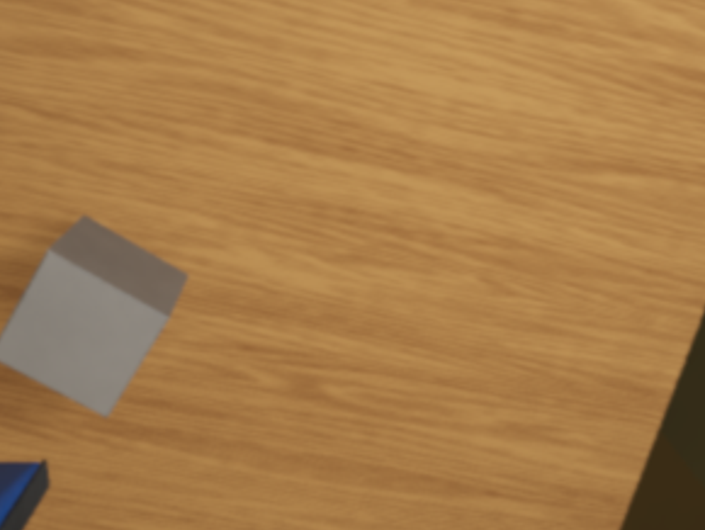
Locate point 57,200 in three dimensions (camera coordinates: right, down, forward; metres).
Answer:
(-0.145, -0.032, 0.392)

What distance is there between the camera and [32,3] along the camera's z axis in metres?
0.363

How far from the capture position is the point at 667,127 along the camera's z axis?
39.3 centimetres

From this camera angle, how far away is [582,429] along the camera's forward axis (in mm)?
445

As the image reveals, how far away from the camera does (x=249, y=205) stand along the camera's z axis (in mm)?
397

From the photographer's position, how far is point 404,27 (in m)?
0.373

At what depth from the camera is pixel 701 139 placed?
0.396m

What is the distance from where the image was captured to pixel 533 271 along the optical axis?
1.359ft

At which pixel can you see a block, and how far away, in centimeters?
(91,314), 34.9 centimeters

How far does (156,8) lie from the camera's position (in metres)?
0.366
